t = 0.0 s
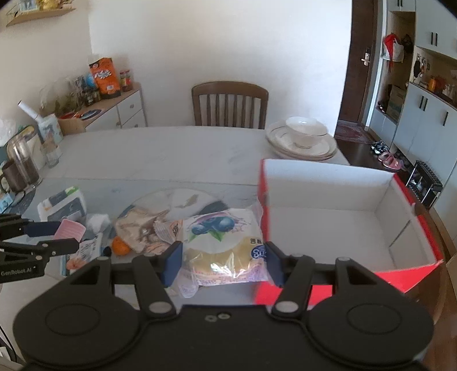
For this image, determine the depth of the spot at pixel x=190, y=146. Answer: approx. 60.5cm
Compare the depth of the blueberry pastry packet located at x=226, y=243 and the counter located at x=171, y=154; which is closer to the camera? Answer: the blueberry pastry packet
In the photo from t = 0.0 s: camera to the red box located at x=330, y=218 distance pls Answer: approx. 38.8cm
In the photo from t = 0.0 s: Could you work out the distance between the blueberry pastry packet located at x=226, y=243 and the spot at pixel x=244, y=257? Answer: approx. 1.5cm
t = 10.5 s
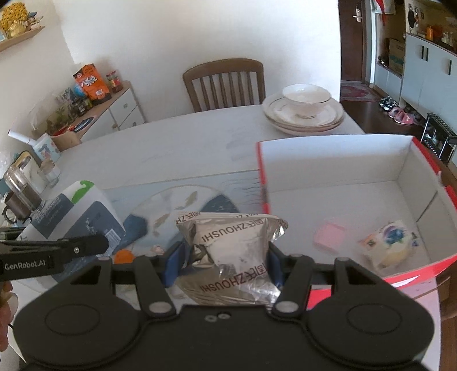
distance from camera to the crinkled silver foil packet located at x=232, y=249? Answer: approx. 12.3cm
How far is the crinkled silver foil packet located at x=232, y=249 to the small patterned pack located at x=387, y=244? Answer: approx. 22.5cm
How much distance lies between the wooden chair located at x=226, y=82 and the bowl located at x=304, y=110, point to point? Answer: approx. 83.6cm
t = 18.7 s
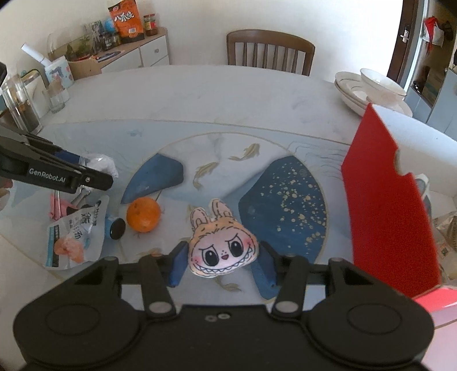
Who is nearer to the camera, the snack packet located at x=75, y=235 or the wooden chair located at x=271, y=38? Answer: the snack packet
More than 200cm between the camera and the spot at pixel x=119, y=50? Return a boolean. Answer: false
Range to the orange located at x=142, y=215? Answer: approx. 19.4cm
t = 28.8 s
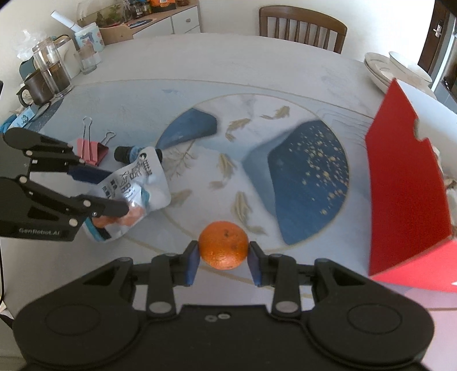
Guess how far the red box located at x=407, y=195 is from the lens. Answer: approx. 13.6cm
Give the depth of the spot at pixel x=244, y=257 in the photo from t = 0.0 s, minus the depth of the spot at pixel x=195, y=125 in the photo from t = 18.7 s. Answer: -21.0cm
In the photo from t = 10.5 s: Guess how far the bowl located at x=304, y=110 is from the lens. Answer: approx. 43.2cm
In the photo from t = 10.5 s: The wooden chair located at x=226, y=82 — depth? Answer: approx. 113.2cm
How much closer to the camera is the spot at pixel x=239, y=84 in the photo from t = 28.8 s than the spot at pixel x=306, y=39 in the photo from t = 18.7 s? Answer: 54.6cm
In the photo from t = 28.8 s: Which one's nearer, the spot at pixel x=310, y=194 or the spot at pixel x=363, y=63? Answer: the spot at pixel x=310, y=194
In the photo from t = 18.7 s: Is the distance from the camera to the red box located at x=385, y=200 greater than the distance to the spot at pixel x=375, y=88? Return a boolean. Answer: false
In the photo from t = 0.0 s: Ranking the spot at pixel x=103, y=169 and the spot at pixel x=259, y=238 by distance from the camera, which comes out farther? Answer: the spot at pixel x=103, y=169
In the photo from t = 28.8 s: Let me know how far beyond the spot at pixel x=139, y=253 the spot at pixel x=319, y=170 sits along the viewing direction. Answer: approx. 4.5cm
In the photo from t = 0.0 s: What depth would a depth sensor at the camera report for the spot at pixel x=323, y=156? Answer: approx. 48.6cm
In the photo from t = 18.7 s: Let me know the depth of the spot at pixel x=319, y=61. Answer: approx. 96.0cm
